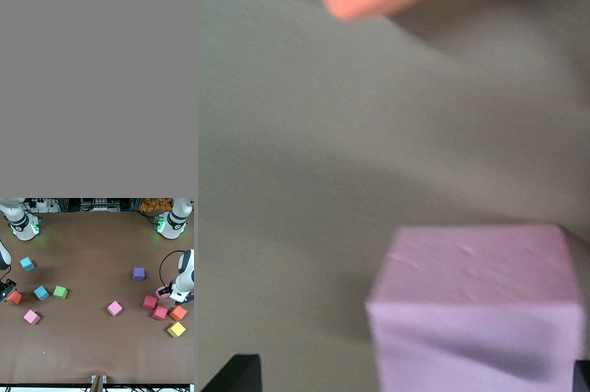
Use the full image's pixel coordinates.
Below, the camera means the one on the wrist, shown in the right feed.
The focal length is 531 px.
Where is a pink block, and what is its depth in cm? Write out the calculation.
Pixel: (477, 344)
Opposite edges: (374, 344), (584, 344)
Span in pixels = 584 - 374 = 210 px
Real span: about 6.4 cm
Distance from the camera = focal length * real span / span in pixels = 531 * 6.4 / 210 = 16.2 cm
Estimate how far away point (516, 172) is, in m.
0.204
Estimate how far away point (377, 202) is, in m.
0.214
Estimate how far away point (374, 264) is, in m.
0.223
